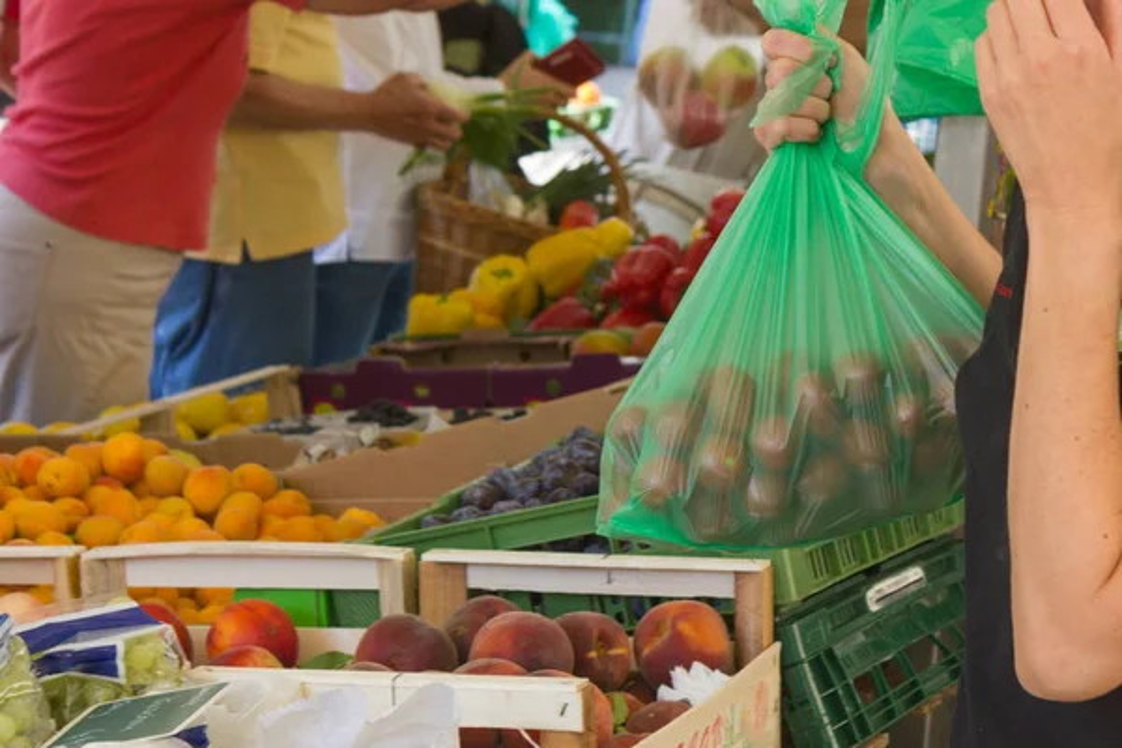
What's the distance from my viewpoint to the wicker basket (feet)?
12.2 ft
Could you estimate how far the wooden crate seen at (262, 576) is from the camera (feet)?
5.9 ft
